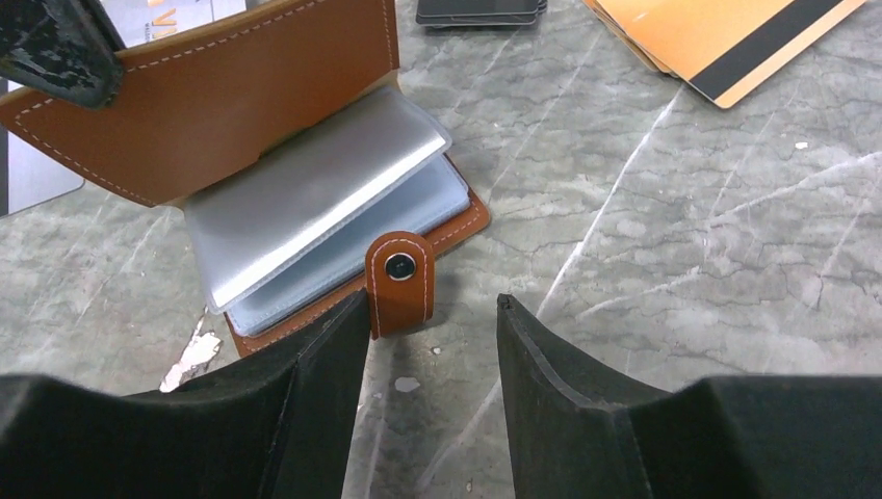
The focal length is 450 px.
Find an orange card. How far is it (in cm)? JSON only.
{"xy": [728, 43], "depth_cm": 18.2}
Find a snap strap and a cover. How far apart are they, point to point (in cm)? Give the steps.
Snap strap: at (400, 282), depth ≈ 14.4 cm
Cover: at (208, 94), depth ≈ 12.3 cm
Difference across the image ≈ 7.3 cm
Depth difference = 14.4 - 12.3 = 2.1 cm
Total distance = √(difference across the image² + depth difference²) = √(7.3² + 2.1²) = 7.6 cm
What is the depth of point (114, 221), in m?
0.193
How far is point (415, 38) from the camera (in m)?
0.210
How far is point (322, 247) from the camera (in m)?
0.160
